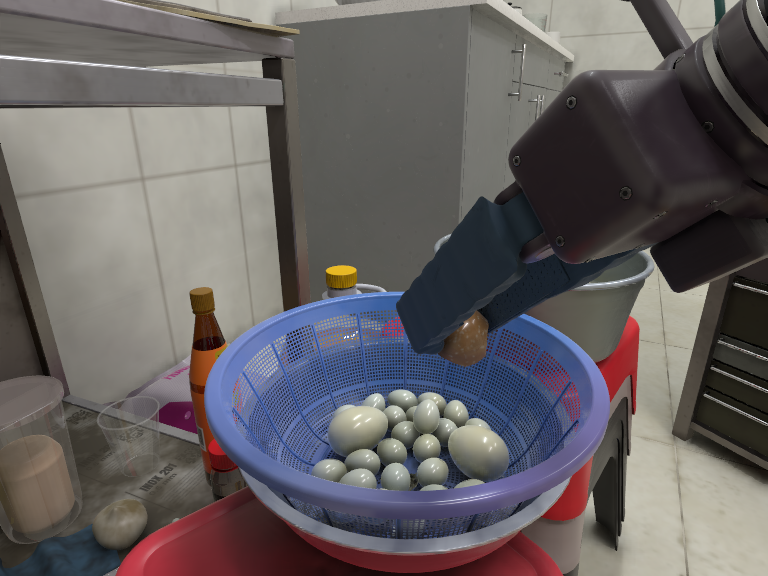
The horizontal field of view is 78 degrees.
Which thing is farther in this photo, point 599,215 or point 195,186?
point 195,186

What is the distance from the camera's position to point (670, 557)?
0.731 meters

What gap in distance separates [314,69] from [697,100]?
4.495ft

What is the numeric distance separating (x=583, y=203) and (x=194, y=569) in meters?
0.334

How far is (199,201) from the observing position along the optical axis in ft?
4.032

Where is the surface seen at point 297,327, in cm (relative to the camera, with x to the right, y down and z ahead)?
(-8.1, 3.7, 44.4)

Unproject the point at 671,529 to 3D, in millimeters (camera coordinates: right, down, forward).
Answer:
(472, 397, 779)

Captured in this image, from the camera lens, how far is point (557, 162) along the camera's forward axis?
0.158 metres

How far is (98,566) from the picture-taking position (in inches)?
23.12

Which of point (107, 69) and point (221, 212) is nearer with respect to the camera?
point (107, 69)

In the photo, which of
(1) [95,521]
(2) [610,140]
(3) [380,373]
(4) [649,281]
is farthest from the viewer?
(4) [649,281]

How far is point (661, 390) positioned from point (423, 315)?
1.136 meters

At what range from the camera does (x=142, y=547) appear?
335 millimetres

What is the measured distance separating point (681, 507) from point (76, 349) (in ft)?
3.954

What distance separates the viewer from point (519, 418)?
408 mm

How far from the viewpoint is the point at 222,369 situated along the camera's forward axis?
1.137 ft

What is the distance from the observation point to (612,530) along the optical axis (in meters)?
0.769

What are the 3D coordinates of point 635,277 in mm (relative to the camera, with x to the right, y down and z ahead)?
(244, -10, 460)

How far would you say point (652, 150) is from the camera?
137 mm

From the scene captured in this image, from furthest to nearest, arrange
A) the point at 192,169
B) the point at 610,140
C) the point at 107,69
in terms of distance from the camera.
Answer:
the point at 192,169, the point at 107,69, the point at 610,140

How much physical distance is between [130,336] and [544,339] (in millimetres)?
1018

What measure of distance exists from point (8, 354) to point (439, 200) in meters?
1.016

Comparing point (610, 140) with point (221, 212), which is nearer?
point (610, 140)
